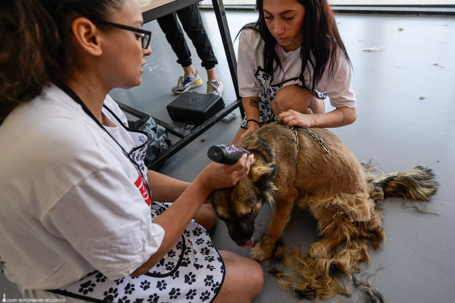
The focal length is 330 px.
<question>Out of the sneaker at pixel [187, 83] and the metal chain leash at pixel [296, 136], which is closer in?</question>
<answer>the metal chain leash</answer>
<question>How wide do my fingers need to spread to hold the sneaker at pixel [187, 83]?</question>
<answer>approximately 10.7 cm</answer>
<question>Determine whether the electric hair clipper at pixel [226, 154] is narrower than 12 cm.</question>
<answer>yes</answer>
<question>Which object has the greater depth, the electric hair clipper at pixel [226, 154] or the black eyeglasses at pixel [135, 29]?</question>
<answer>the electric hair clipper</answer>
